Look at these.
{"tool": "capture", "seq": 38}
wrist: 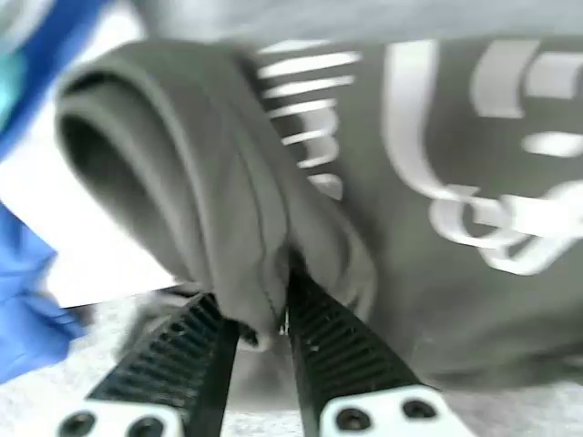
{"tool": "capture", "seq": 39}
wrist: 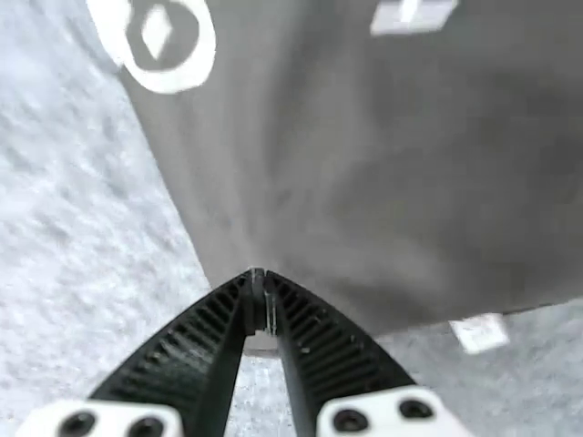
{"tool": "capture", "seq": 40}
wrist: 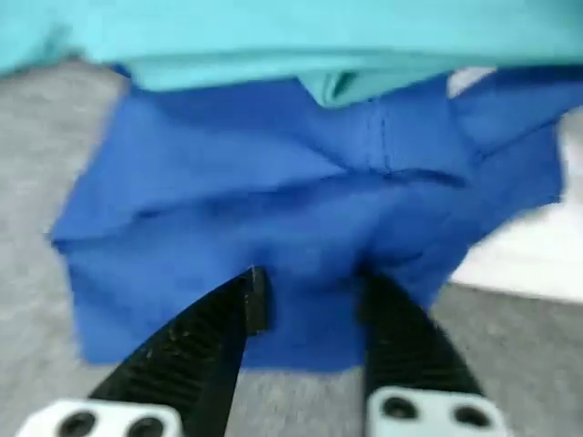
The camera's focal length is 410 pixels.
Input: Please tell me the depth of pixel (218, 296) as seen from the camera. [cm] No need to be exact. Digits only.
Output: 12
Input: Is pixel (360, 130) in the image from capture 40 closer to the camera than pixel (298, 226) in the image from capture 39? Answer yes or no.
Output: Yes
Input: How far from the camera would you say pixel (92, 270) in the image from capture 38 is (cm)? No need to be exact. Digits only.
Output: 15
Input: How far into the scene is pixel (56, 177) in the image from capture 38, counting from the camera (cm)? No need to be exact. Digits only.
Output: 13
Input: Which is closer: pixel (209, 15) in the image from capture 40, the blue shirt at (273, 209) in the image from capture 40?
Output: pixel (209, 15) in the image from capture 40
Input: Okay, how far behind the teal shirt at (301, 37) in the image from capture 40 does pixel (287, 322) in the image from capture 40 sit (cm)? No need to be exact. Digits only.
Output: 3
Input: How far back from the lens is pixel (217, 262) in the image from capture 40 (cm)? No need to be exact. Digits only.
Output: 13
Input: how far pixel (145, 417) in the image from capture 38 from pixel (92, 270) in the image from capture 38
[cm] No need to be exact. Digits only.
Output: 9
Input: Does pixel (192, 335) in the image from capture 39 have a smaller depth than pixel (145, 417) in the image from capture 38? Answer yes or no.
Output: No
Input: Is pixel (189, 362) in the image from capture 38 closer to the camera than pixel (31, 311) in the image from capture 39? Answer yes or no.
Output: Yes
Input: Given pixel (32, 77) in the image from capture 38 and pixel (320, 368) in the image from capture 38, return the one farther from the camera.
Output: pixel (32, 77) in the image from capture 38
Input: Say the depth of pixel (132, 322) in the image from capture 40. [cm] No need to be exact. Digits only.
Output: 13
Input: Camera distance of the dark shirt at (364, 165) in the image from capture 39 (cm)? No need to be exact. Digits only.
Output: 16
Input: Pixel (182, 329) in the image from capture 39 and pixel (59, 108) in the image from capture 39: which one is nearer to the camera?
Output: pixel (182, 329) in the image from capture 39
